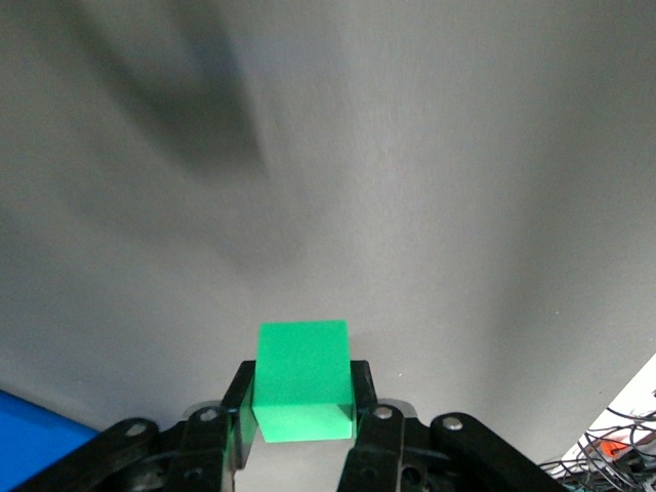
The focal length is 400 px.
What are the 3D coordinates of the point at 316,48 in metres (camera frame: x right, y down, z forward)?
(-0.006, -0.084, 0.165)

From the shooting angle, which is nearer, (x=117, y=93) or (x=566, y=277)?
(x=117, y=93)

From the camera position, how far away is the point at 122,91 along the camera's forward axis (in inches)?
6.58

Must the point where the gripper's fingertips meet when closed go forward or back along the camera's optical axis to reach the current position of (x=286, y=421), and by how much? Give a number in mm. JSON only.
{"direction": "back", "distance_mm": 20}

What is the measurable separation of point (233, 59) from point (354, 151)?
0.07 meters

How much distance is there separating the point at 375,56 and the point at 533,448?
0.74 metres

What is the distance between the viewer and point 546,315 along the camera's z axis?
0.35m

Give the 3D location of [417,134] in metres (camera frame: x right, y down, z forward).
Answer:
(0.044, -0.059, 0.201)

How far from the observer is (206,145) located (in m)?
0.19

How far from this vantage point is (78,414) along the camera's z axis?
1.210ft

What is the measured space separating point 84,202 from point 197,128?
2.96 inches

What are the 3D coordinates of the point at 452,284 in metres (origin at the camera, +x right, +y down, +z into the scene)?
(0.091, 0.026, 0.299)

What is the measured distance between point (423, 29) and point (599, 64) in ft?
0.30

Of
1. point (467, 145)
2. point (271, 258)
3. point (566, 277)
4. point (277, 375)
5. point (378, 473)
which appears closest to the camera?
point (378, 473)

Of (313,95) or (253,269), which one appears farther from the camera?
(253,269)

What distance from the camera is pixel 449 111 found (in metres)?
0.19

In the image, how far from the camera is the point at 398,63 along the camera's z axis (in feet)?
0.57

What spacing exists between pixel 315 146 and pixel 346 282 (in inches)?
4.41

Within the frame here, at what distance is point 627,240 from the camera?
290mm

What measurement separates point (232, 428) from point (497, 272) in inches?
9.33

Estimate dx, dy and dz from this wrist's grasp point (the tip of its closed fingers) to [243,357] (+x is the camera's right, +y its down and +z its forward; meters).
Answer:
(-0.063, 0.027, 0.169)

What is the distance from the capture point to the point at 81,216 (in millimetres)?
210

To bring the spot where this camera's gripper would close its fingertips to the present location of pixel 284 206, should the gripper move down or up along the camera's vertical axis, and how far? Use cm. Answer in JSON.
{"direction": "up", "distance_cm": 8.7}

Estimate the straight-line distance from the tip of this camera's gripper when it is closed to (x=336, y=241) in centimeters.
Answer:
11.0

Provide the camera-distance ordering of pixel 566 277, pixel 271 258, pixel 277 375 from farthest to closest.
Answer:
pixel 566 277 → pixel 271 258 → pixel 277 375

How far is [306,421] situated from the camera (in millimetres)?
144

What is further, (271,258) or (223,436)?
(271,258)
